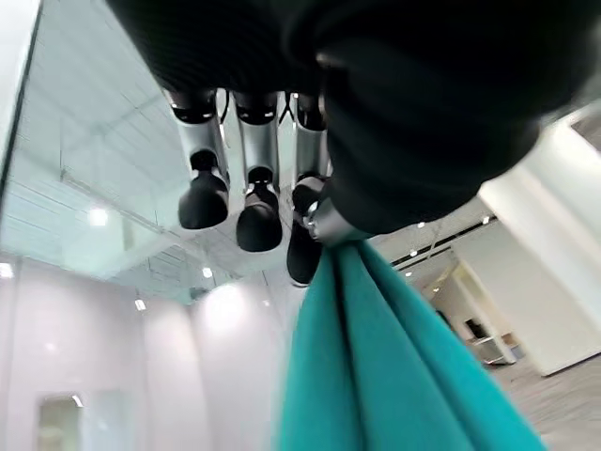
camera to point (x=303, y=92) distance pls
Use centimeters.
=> 8.4 centimeters
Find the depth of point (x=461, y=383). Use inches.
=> 2.8 inches
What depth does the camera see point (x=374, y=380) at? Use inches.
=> 2.8 inches
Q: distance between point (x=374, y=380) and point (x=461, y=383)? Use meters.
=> 0.021 meters
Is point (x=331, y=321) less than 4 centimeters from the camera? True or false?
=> False
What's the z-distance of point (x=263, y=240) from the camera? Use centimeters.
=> 14.5 centimeters
